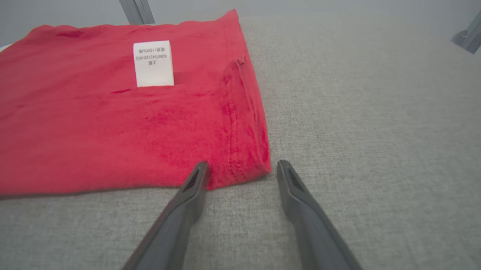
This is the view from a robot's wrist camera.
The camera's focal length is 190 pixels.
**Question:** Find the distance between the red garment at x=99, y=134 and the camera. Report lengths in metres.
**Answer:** 0.117 m

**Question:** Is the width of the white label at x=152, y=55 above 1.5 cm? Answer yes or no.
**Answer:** Yes

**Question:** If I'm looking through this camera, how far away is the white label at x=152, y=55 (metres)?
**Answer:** 0.132 m

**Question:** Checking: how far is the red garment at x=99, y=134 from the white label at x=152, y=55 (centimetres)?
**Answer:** 6.6 cm

